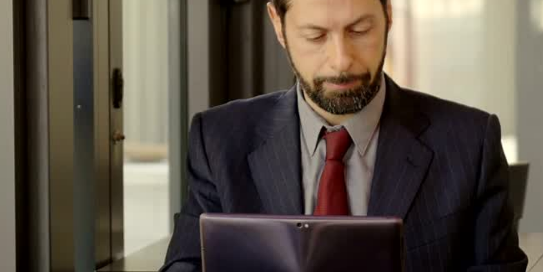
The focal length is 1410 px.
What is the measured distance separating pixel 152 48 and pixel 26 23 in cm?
115

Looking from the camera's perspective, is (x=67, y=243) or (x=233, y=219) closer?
(x=233, y=219)

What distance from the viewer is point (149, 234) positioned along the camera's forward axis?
4039 millimetres

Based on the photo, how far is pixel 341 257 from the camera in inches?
69.6

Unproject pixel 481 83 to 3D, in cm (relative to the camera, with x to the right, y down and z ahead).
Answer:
(69, -17, 460)

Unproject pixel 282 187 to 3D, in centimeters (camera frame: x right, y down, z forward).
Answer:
(2, 9, 250)

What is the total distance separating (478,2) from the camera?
4.60 m

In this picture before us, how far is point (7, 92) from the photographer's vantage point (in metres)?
2.82

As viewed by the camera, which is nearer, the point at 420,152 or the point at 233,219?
the point at 233,219

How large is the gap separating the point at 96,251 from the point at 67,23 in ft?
2.20

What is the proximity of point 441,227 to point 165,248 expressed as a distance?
174 cm

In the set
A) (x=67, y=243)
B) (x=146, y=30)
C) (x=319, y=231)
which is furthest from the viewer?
(x=146, y=30)

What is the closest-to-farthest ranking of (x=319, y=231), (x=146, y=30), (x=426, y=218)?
1. (x=319, y=231)
2. (x=426, y=218)
3. (x=146, y=30)

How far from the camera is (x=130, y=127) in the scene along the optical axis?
381cm

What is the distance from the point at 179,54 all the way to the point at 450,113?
191 cm

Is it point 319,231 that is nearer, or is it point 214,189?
point 319,231

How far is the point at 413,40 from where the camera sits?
183 inches

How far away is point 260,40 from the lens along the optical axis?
4.63 metres

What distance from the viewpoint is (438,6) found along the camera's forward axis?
15.2 ft

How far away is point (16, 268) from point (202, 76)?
1.64 m

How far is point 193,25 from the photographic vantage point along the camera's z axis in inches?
174

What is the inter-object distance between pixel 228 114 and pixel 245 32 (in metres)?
1.98

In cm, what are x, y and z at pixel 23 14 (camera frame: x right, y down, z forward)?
(-50, -25, 288)
